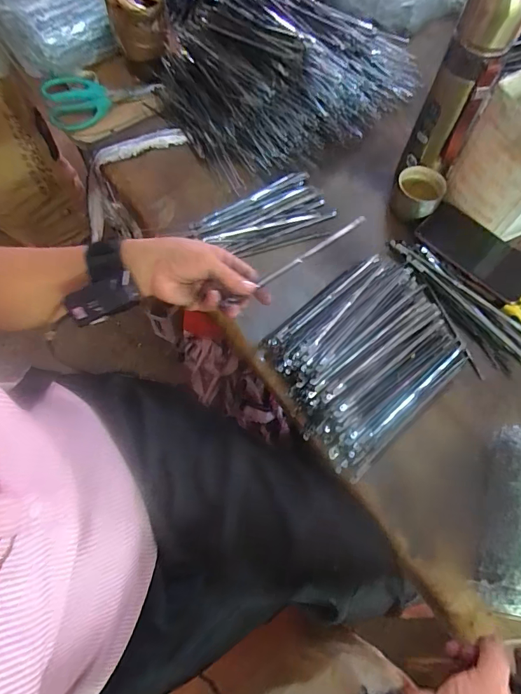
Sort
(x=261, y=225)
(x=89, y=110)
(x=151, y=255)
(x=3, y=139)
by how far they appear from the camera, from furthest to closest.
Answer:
(x=3, y=139) → (x=89, y=110) → (x=261, y=225) → (x=151, y=255)

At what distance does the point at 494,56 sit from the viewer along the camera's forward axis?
1.475ft

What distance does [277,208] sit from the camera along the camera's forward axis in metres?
0.57

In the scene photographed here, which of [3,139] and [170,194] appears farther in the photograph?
[3,139]

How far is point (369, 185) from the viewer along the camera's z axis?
609 mm

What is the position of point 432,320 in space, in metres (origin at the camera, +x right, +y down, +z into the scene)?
(0.207, -0.031, 0.504)

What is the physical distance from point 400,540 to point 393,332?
223mm

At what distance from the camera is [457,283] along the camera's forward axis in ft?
1.76

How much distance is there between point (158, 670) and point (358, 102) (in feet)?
2.40

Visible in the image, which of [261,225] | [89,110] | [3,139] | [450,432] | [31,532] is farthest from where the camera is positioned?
[3,139]

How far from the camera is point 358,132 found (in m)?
0.63

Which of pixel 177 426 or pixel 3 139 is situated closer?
pixel 177 426

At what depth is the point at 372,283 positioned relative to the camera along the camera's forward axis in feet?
1.69

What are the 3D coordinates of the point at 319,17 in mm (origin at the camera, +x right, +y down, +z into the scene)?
(80, -448, 585)

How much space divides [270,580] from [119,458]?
0.19m

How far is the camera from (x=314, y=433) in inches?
17.87

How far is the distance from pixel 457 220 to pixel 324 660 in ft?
2.00

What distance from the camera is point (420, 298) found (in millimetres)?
504

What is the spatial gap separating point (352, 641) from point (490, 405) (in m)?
0.36

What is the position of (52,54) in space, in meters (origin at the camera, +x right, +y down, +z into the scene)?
(-0.307, -0.429, 0.625)

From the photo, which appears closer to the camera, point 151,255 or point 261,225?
point 151,255

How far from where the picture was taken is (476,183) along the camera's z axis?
21.30 inches

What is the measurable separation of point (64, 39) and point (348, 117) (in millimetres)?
442
